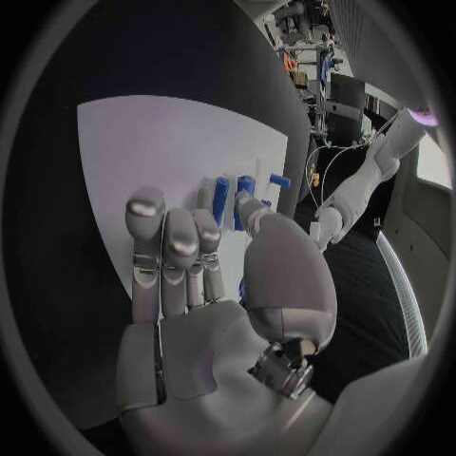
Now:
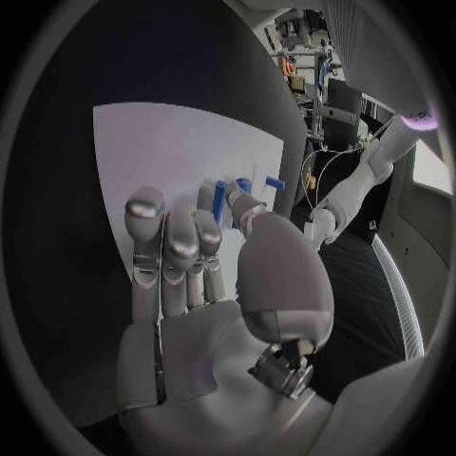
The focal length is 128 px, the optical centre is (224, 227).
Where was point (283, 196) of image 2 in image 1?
[287, 194]
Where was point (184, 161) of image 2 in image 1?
[182, 159]
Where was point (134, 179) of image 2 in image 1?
[128, 179]
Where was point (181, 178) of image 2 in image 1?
[180, 176]
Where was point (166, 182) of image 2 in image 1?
[163, 182]
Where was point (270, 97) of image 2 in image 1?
[272, 91]
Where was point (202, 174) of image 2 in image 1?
[202, 172]
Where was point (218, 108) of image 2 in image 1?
[217, 102]
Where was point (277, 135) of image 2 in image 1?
[281, 130]
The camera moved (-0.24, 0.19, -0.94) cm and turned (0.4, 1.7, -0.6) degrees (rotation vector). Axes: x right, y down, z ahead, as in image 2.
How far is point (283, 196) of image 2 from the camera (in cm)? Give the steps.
Match in image 1: (287, 194)
Lens distortion: too large to triangulate
Estimated depth ≈ 46.0 cm
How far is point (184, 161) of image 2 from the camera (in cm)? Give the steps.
Match in image 1: (182, 159)
Lens distortion: too large to triangulate
Estimated depth ≈ 12.6 cm
